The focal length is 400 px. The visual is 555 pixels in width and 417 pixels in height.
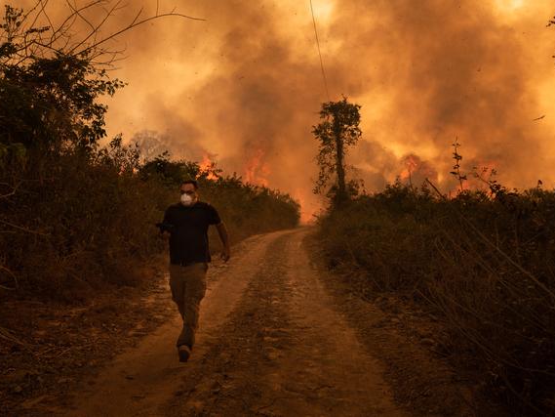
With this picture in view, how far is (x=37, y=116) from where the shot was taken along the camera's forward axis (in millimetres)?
6397

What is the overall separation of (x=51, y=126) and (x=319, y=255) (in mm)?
10845

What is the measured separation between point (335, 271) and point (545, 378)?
880 cm

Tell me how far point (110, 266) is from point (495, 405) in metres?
8.21

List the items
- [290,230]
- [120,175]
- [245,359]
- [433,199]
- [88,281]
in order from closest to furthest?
[245,359]
[88,281]
[120,175]
[433,199]
[290,230]

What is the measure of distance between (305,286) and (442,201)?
6.81m

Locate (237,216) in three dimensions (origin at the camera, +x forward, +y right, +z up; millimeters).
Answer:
(27920, -2793, -554)

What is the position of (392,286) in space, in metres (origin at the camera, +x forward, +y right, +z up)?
(8.63, 2.53, -1.71)

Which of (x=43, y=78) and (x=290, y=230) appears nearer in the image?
(x=43, y=78)

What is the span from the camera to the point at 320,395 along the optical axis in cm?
389

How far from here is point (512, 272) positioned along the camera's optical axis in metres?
3.47

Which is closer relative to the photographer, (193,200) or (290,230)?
(193,200)

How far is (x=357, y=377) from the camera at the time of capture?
4370 millimetres

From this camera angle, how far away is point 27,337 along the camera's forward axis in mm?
5378

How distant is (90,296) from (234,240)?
42.1 feet

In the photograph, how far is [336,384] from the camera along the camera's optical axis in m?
4.15

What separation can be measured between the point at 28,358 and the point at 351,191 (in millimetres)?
27702

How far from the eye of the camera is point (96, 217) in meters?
9.37

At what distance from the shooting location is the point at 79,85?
31.0 feet

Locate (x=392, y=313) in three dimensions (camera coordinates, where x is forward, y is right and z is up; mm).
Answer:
(7026, 2057, -1882)

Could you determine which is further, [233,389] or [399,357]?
[399,357]

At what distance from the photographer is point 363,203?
2383cm

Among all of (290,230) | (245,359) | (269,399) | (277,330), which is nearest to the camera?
(269,399)
